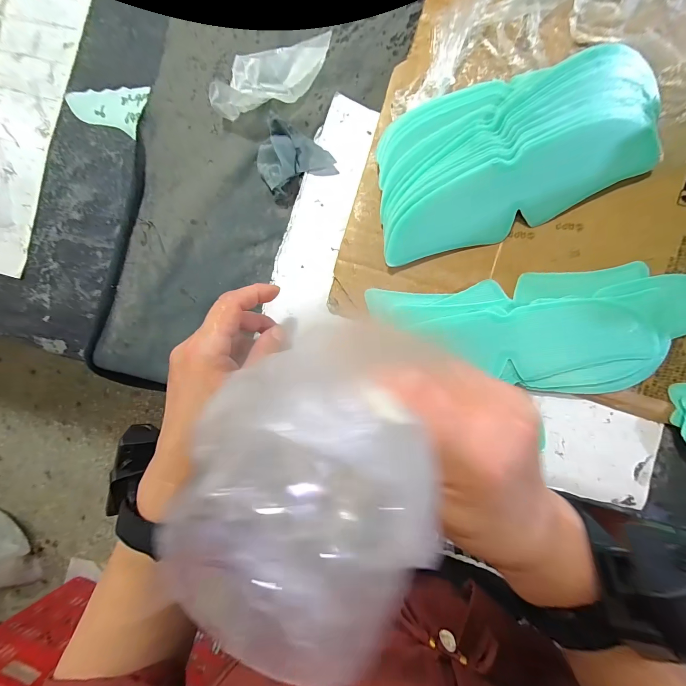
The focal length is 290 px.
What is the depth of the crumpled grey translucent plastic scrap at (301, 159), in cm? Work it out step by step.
Edge pixels: (271, 113), (285, 206)
Actual size ≈ 8.9 cm
Size in pixels = sqrt((285 - 271)^2 + (206 - 113)^2) = 94 px
Distance = focal length * actual size / size in pixels = 290 * 8.9 / 94 = 27.5 cm
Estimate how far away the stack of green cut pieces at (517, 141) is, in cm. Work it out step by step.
Edge pixels: (382, 197), (660, 109)
Actual size ≈ 24.7 cm
Size in pixels = sqrt((660 - 382)^2 + (197 - 109)^2) = 292 px
Distance = focal length * actual size / size in pixels = 290 * 24.7 / 292 = 24.5 cm
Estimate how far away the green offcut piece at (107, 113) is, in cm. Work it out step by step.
Edge pixels: (64, 99), (148, 99)
Actual size ≈ 8.3 cm
Size in pixels = 148 - 64 = 84 px
Distance = focal length * actual size / size in pixels = 290 * 8.3 / 84 = 28.7 cm
